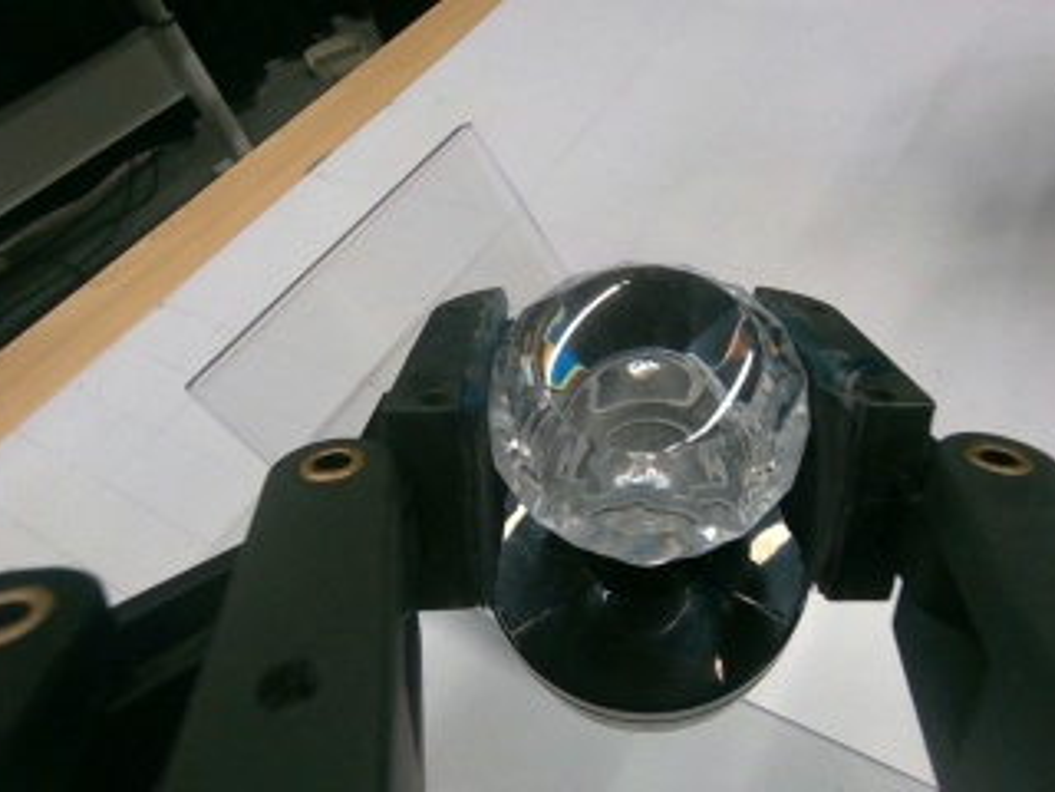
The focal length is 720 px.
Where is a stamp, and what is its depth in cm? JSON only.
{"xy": [644, 417], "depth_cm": 9.4}
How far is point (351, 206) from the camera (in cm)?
40.8
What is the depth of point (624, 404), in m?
0.095
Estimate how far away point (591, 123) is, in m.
0.422
